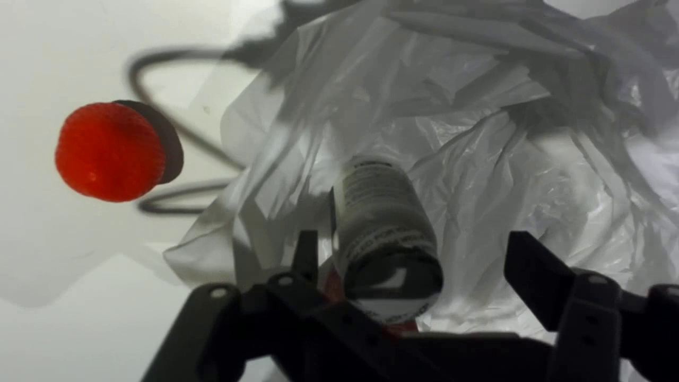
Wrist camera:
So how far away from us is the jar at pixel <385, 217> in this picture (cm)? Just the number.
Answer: 15.7
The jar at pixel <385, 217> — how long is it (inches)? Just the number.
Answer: 3.0
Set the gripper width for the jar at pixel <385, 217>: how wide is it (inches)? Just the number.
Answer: 1.6
